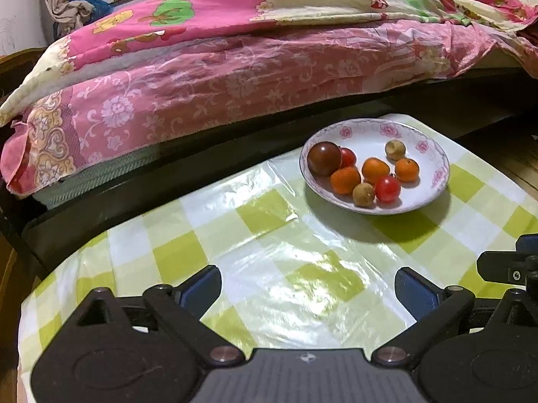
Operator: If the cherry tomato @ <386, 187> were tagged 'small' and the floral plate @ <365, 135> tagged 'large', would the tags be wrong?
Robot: No.
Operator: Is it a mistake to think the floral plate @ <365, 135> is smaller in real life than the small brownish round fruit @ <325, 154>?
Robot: Yes.
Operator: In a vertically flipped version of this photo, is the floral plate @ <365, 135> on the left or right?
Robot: Right.
